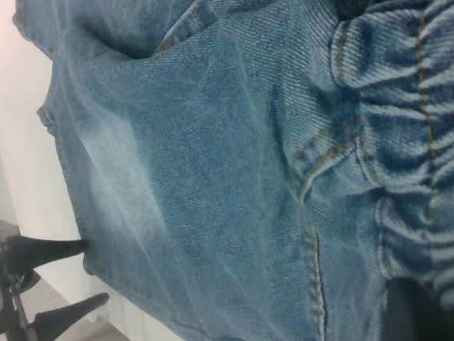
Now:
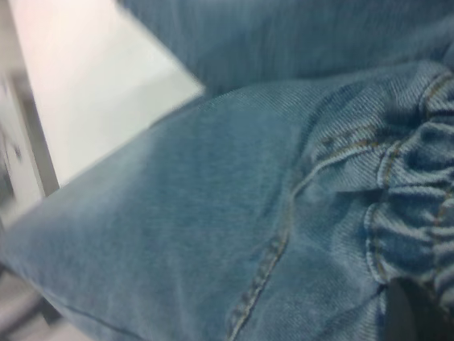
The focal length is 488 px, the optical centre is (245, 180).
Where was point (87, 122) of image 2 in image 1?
[21, 123]
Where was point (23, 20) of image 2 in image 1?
out of view
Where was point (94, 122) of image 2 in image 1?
[27, 127]
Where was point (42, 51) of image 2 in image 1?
out of view
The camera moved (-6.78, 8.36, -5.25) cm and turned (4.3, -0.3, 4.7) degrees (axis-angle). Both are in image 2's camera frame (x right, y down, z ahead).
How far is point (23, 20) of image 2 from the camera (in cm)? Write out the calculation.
Same point in image 1: out of view, so can't triangulate
Depth by eye ≈ 83.8 cm
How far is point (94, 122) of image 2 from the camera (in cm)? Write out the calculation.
Same point in image 1: (27, 127)
Lens distortion: small
With the camera's turn undone = (27, 127) rotated by (-4.3, 0.3, -4.7) degrees = (29, 182)
Parallax in x = 29 - 94 = -65 px
Pixels from centre = 29 - 245 = -216 px
Depth = (focal length * move right - pixels from centre * move ahead) / parallax = (488 * (-6.78) - (-216) * (-5.25)) / (-65) = (-3308.64 - 1134) / (-65) = -4442.64 / (-65) = 68.3 cm
